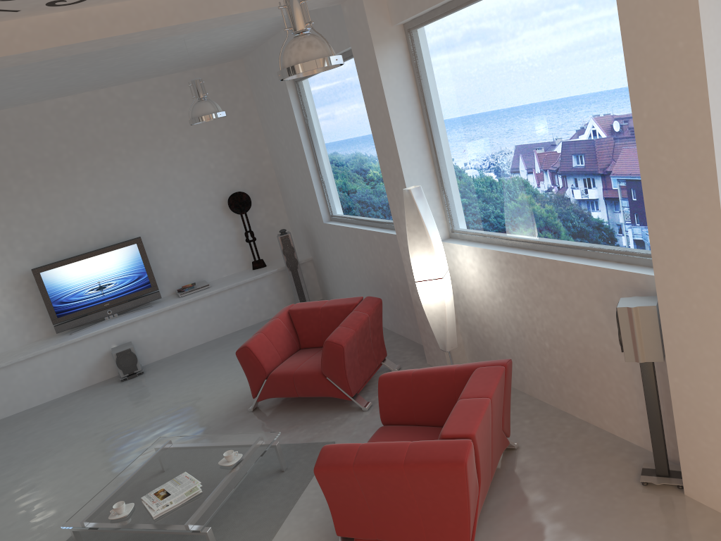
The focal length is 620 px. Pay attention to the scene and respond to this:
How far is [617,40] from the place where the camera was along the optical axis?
3.28 meters

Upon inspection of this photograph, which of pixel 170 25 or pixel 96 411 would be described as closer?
pixel 170 25

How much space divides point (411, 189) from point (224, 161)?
474 cm

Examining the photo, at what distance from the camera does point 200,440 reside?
4.94 m

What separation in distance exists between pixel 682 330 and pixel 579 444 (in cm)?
136

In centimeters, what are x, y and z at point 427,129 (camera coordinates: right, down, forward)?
(55, -117, 520)

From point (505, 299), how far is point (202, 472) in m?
2.57

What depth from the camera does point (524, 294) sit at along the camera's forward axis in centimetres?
455

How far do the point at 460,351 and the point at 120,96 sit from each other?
5615mm

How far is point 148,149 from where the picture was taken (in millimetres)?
8370

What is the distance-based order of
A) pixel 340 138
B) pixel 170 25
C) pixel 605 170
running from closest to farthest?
pixel 605 170 → pixel 170 25 → pixel 340 138

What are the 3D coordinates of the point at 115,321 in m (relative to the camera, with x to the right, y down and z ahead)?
(-3.14, 0.66, 8.01)

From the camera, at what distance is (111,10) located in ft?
13.6

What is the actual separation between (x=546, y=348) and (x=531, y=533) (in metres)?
1.44

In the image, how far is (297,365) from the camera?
18.6 ft

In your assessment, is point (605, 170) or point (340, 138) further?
point (340, 138)

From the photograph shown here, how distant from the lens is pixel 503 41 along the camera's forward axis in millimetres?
4063

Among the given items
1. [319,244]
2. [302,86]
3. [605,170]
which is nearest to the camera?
[605,170]

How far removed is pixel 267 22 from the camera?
633 cm

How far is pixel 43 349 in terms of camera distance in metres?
7.56

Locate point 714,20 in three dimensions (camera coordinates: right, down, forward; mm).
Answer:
(1440, -1016, 2541)

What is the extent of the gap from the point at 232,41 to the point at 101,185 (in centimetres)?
274

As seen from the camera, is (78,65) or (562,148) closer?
(562,148)
